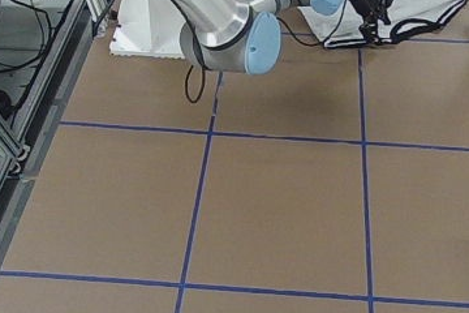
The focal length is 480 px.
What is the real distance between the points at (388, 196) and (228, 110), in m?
0.476
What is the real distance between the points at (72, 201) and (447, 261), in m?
0.871
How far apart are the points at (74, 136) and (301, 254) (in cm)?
66.0
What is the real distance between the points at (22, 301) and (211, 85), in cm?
69.9
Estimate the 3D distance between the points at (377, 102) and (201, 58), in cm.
57.0
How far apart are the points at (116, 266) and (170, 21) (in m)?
0.737
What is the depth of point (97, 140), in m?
1.241
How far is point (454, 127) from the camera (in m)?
1.270
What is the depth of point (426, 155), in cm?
121.9
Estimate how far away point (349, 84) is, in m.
1.355
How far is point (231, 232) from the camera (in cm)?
109.2
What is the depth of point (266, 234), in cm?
109.0
